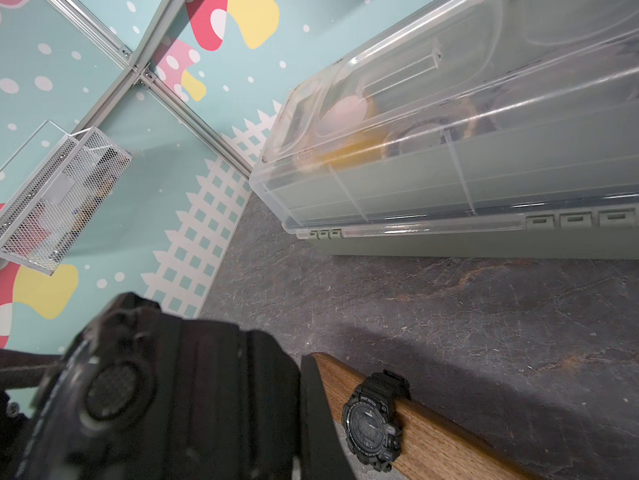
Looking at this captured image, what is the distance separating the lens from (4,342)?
458 millimetres

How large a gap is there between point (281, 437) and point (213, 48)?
70.9cm

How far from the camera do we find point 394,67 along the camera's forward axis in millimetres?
301

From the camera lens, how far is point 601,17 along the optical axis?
0.598ft

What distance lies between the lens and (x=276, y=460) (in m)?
0.06

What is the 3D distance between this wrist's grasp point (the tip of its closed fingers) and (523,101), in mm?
225

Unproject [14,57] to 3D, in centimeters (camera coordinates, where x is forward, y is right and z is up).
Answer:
(47.2, -62.5, 34.7)

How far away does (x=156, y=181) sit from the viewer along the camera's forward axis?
686mm

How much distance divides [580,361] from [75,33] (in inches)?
39.86

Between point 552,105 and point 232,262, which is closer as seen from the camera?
point 552,105

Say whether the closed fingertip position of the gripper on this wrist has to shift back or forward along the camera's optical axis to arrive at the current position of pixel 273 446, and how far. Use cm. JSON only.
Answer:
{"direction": "back", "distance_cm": 3.1}

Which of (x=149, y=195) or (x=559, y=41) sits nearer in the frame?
(x=559, y=41)

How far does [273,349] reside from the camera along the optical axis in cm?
8.4

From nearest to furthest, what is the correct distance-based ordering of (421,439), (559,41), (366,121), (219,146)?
1. (559,41)
2. (421,439)
3. (366,121)
4. (219,146)

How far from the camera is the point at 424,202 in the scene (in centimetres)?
29.8

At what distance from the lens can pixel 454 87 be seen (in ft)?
0.76

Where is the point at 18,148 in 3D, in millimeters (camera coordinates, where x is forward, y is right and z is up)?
(475, -613, 173)

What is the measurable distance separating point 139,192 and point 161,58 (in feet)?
1.04

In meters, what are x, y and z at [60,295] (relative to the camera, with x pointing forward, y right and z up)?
(0.523, -0.560, -0.111)

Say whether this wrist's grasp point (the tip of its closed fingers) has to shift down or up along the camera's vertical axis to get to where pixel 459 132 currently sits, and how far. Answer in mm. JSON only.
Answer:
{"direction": "up", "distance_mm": 128}

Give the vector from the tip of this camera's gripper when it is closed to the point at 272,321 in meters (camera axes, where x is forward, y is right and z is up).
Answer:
(0.426, -0.085, -0.099)

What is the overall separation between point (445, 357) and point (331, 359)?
134 mm

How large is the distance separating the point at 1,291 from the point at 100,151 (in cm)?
31.7

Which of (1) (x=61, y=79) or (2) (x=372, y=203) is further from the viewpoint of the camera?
(1) (x=61, y=79)

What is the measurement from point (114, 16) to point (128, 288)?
0.60m

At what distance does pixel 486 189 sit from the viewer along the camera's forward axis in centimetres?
25.9

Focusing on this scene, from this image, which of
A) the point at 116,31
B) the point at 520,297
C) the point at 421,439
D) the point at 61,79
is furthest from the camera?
the point at 116,31
